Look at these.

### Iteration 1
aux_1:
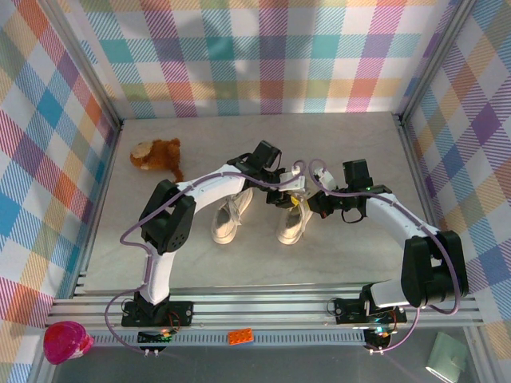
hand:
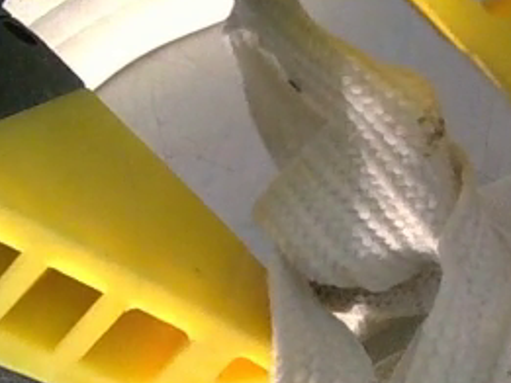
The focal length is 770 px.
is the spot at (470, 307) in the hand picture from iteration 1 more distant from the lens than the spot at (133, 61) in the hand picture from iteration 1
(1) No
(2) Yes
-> 1
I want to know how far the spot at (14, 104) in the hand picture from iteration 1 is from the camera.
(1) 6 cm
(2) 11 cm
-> 2

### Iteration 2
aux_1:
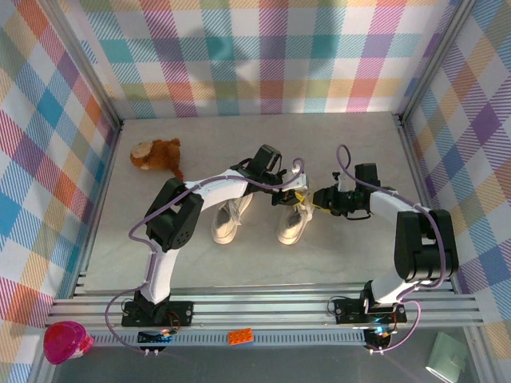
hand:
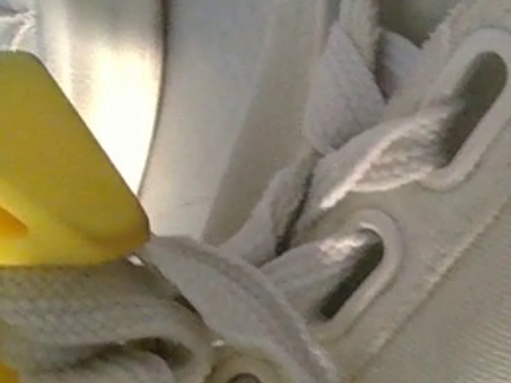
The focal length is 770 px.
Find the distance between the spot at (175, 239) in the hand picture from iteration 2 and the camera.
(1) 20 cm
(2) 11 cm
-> 2
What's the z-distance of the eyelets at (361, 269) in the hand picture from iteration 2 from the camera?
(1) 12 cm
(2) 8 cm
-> 1

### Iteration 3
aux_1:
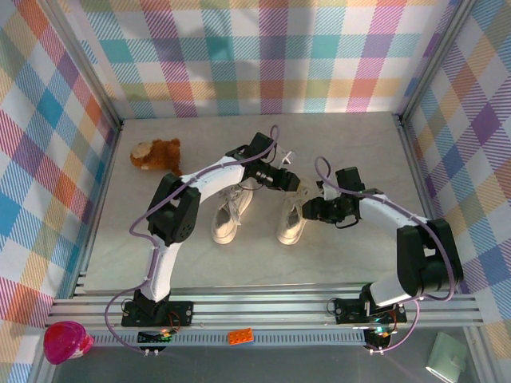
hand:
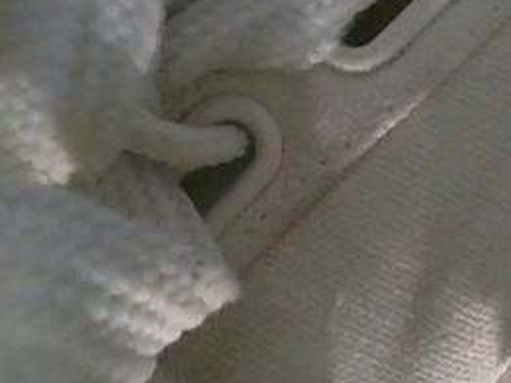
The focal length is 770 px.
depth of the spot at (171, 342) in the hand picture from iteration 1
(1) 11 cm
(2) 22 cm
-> 1
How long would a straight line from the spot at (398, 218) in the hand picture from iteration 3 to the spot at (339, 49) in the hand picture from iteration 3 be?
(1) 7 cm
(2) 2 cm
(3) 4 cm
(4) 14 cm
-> 2
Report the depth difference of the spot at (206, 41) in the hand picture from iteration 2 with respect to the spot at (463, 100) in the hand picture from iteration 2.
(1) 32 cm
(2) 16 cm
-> 2
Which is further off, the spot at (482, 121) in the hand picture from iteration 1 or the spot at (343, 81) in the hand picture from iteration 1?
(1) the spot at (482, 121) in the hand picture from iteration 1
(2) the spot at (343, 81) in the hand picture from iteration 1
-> 1
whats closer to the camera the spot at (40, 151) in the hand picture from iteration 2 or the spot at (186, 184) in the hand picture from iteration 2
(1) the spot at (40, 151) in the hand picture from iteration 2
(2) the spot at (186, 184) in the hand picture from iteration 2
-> 1
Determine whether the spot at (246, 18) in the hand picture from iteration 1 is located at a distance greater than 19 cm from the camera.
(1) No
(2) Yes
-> 1
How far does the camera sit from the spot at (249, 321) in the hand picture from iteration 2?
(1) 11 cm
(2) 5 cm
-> 1
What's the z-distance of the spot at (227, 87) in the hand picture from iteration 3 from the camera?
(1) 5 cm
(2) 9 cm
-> 2
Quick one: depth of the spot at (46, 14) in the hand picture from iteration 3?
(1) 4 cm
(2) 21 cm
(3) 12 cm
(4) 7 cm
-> 4
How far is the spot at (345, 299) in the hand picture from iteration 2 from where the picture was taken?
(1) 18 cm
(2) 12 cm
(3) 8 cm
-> 2
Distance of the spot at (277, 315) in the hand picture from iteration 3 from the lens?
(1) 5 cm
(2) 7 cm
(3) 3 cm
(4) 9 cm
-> 4
